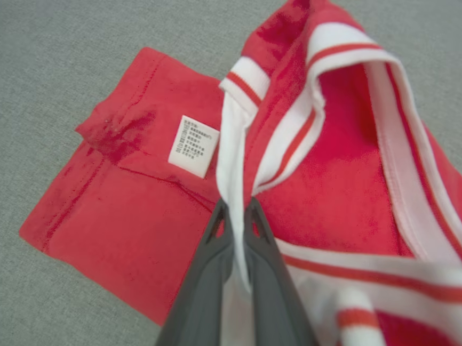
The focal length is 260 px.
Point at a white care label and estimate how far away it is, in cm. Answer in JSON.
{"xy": [193, 145], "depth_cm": 16.4}
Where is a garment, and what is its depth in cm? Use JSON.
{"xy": [124, 213], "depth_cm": 16.8}
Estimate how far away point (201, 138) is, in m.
0.163
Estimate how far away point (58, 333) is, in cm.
16.0
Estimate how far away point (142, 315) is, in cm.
16.0
